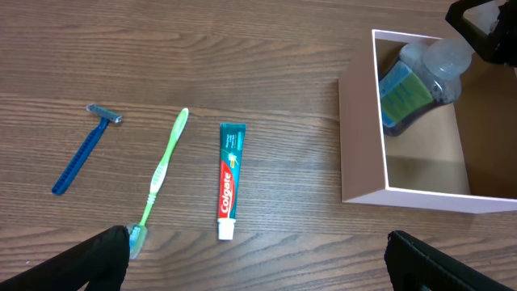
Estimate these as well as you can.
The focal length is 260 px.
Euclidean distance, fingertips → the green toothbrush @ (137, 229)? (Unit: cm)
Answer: About 25.0 centimetres.
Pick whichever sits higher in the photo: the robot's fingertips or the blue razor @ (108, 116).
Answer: The blue razor @ (108, 116).
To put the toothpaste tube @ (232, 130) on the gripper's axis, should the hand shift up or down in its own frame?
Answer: Down.
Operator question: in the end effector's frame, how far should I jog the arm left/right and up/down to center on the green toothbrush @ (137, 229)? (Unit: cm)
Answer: 13.7 centimetres left and 14.3 centimetres down.
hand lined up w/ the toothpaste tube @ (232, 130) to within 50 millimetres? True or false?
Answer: False.
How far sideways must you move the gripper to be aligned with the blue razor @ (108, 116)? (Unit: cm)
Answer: 19.0 centimetres left.
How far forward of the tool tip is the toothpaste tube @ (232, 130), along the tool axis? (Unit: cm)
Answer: About 24.6 centimetres.
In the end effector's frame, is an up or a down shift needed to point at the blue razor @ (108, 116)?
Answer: Down.
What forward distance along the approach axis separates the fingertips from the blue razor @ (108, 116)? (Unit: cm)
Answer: About 24.1 centimetres.
